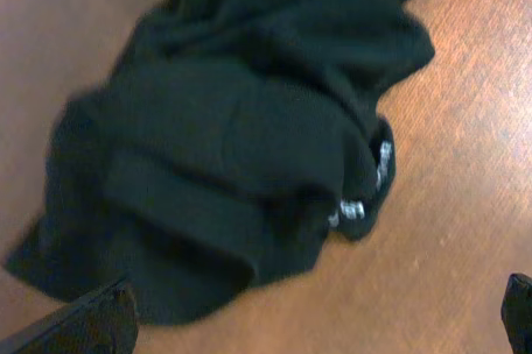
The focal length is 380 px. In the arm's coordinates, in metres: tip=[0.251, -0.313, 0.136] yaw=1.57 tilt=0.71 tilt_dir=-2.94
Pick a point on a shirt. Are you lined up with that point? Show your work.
Shirt: pixel (229, 127)
Going straight down, the gripper lands at: (358, 271)
Gap right in the image: about -0.077 m
Gap up in the image: about 0.085 m
Image right, in the arm's axes = (cos(yaw), sin(yaw)) = (cos(1.57), sin(1.57)) = (0.001, 1.000)
Image up, in the arm's axes = (-sin(yaw), cos(yaw)) = (-1.000, 0.001)
Move = gap right * image right + gap up * image up = -0.077 * (0.001, 1.000) + 0.085 * (-1.000, 0.001) = (-0.085, -0.077) m
New position = tip + move = (0.251, -0.313) + (-0.085, -0.077) = (0.166, -0.390) m
Length of the move = sqrt((-0.085)^2 + (-0.077)^2) = 0.115 m
Lined up (within 0.02 m)? 0.115 >= 0.02, so no
